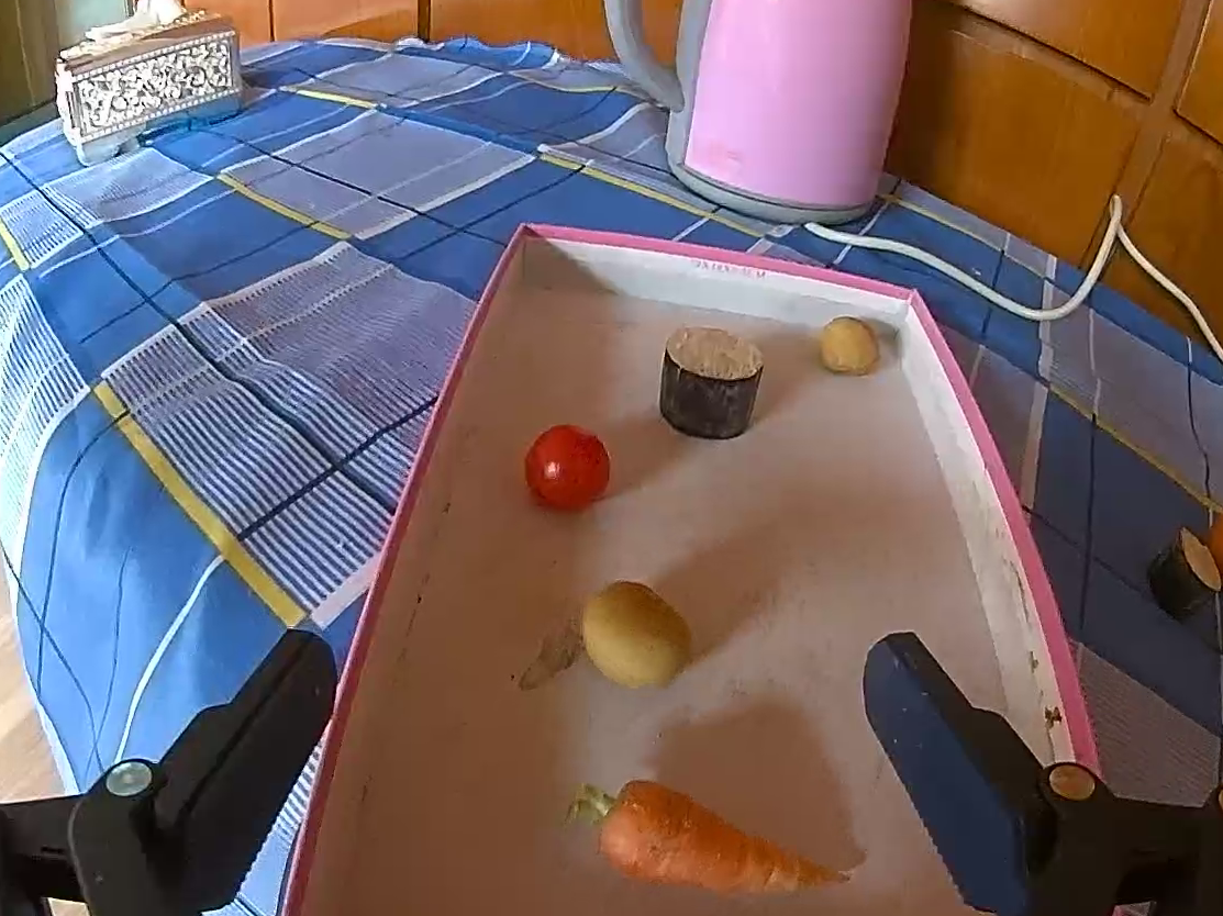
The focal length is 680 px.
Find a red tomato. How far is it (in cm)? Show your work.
Location: (569, 461)
Endpoints: (566, 424), (566, 510)
Span in pixels = 510 − 424 = 86 px
Actual span ≈ 2.5 cm
Depth = focal length × actual span / span in pixels = 680 × 2.5 / 86 = 19.8 cm
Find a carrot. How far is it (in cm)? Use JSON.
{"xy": [660, 833], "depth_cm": 12.1}
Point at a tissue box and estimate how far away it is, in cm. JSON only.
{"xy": [123, 85], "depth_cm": 39.2}
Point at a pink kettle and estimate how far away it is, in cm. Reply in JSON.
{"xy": [782, 85], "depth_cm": 32.6}
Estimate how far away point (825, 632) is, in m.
0.182
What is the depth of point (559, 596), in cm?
18.4
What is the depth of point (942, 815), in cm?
7.2
